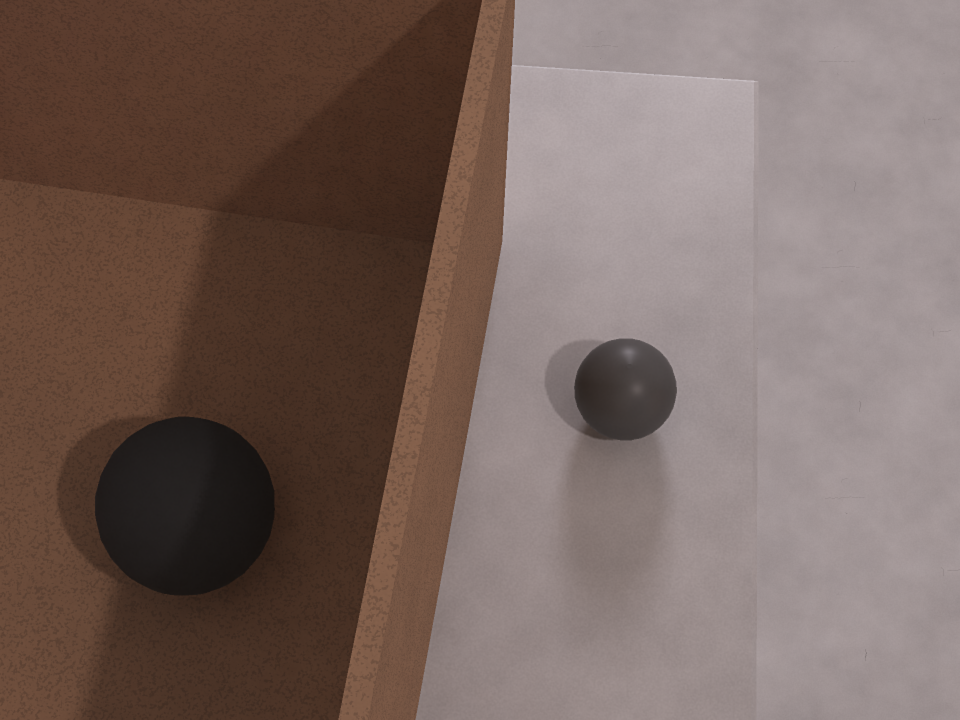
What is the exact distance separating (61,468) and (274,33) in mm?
167

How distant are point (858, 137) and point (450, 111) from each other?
96.9 centimetres

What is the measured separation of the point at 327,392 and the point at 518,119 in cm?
13.3

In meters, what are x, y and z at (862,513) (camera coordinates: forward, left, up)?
(1.393, -0.273, -0.109)

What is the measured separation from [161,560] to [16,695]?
72mm

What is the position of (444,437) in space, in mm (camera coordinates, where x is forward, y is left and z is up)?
(561, 10, -22)

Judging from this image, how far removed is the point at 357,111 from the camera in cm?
63.3

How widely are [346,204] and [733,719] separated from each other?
22.1 centimetres

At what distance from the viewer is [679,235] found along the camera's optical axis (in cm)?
70.7

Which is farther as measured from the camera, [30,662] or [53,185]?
[53,185]

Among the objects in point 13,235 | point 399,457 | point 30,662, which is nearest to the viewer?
point 399,457

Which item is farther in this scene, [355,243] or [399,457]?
[355,243]

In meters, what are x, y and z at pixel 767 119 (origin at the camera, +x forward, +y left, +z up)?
(1.544, -0.227, 0.190)

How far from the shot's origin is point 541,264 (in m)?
0.701

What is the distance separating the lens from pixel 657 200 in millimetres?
714

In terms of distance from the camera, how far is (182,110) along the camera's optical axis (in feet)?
2.129

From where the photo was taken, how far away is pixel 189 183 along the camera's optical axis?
691 mm

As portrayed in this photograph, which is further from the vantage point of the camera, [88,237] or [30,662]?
[88,237]

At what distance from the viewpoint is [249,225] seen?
70.2 cm

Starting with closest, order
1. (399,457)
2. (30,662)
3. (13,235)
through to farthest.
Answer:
(399,457) < (30,662) < (13,235)

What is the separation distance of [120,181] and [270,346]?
83 mm

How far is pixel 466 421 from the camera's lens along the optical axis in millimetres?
654

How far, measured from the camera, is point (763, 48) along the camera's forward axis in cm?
157.5
